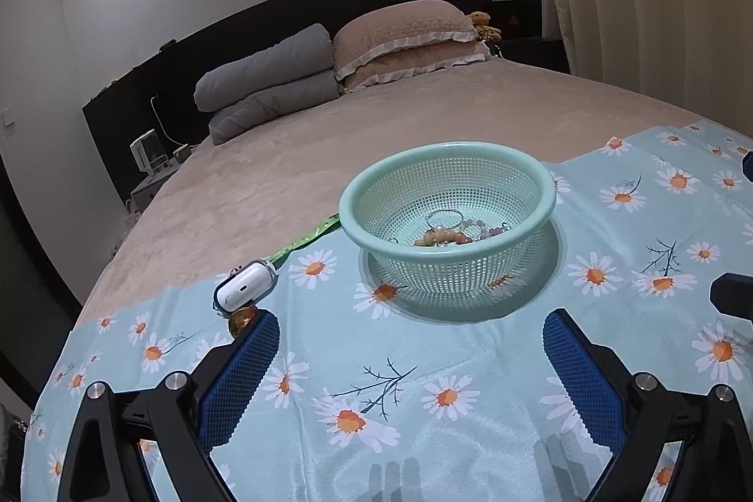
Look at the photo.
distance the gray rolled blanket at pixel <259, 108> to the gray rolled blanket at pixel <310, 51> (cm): 31.6
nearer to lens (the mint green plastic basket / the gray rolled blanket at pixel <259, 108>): mint green plastic basket
